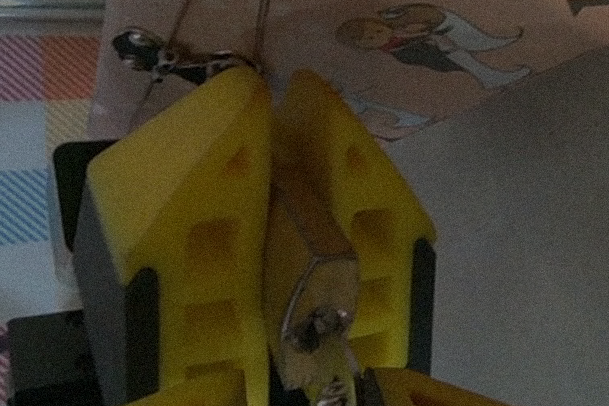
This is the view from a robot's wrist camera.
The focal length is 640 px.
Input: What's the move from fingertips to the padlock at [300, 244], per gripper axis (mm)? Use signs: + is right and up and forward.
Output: -1, 18, 16
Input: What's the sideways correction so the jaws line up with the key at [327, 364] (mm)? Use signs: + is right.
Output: 4
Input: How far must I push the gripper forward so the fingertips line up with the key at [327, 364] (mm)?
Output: 14
